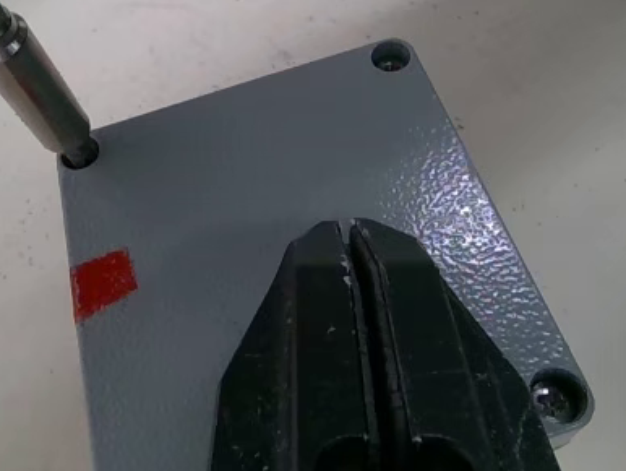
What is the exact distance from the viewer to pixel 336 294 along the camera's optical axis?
7.5 cm

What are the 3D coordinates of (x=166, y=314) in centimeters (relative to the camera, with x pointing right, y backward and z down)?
(-2.4, -10.5, 1.3)

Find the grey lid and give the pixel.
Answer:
[250,208]

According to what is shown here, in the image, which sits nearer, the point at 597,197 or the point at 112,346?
the point at 112,346

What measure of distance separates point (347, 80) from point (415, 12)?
9.0 cm

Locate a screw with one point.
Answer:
[555, 393]

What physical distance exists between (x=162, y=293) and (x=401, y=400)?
0.184ft

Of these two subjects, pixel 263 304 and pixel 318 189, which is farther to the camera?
pixel 318 189

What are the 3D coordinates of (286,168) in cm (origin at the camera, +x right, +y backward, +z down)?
(-0.5, -11.6, -1.2)

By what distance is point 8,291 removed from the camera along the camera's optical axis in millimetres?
169

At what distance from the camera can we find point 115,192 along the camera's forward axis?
0.385ft

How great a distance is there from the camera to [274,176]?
0.380 ft

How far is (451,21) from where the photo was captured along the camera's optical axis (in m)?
0.20

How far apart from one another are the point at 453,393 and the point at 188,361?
0.165 ft

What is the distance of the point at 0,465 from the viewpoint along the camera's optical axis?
14.8 centimetres

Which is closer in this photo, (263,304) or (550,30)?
(263,304)

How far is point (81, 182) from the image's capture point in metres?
0.12

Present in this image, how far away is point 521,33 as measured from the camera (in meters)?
0.19
